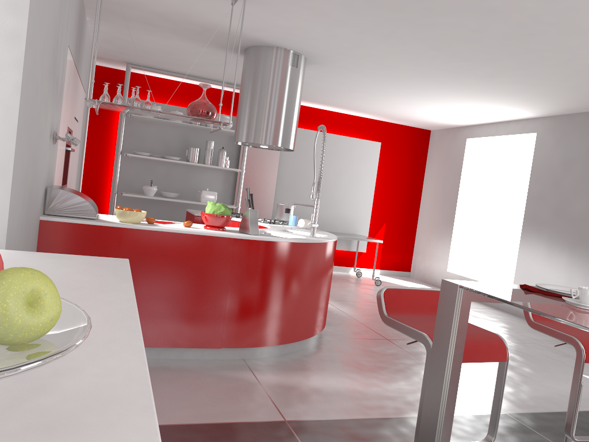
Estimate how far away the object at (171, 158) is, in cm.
675.2
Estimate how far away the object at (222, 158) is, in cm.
694.8
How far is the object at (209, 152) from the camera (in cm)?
693.3
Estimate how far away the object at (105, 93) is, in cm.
335.1
